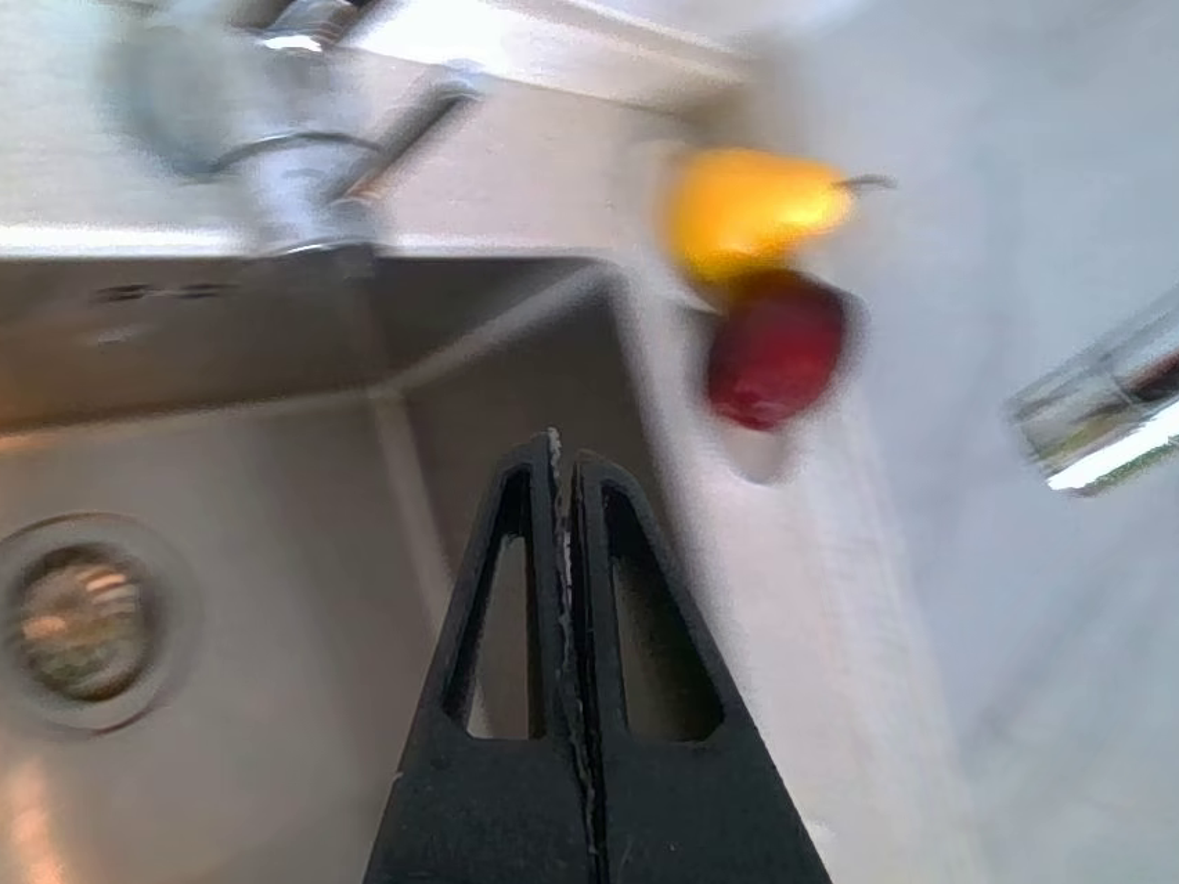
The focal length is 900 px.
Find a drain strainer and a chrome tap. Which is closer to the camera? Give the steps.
Drain strainer: at (72, 624), depth ≈ 49.0 cm
Chrome tap: at (245, 98), depth ≈ 26.6 cm
Comparison: 26.6 < 49.0
Closer: chrome tap
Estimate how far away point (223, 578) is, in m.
0.555
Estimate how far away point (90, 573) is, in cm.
50.2
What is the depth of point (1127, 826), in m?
0.488
